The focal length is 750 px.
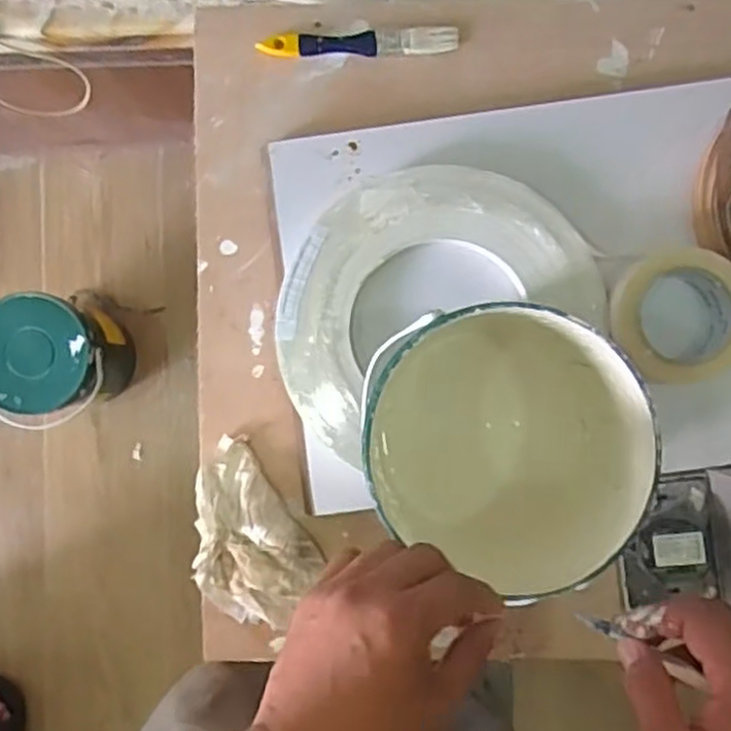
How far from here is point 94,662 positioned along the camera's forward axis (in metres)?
1.24

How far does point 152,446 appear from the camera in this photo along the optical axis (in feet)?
4.09

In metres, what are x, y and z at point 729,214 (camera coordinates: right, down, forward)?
(0.284, -0.118, 0.582)

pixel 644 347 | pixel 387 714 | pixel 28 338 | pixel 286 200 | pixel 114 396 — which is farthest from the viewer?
pixel 114 396

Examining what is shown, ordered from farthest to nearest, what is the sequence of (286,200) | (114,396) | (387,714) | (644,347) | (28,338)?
(114,396), (28,338), (286,200), (644,347), (387,714)

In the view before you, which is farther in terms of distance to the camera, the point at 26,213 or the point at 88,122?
the point at 26,213

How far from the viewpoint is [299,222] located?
67.1 cm

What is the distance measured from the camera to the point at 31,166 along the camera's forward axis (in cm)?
125.9

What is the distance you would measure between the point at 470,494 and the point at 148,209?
880 mm

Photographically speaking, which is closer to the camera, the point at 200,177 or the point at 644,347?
the point at 644,347

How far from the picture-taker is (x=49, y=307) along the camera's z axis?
3.481ft

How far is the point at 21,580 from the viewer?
126.5 centimetres

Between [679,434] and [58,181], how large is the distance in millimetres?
1065

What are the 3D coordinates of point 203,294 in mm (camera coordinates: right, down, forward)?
(-151, -66, 697)

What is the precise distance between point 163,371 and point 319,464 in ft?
2.16

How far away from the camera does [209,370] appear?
0.69 metres

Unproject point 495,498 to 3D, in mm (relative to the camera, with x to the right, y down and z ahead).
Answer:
(105, 108, 603)

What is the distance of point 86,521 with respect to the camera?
1.25 metres

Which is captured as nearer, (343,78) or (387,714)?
(387,714)

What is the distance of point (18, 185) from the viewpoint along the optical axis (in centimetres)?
125.9

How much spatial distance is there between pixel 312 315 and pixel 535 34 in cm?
33.0

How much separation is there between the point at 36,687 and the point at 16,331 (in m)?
0.62

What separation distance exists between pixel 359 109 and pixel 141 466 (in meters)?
0.78
